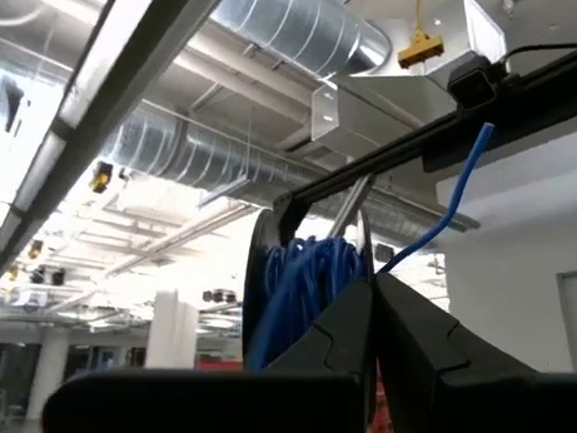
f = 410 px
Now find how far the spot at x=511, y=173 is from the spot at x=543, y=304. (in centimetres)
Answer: around 116.9 cm
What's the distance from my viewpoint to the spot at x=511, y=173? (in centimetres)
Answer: around 344.0 cm
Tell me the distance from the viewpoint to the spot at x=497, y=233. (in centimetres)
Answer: around 343.3 cm
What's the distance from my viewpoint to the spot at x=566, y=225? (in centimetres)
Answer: around 302.3 cm
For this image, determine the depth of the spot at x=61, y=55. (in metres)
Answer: around 2.238 m
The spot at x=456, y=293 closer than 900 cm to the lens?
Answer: yep
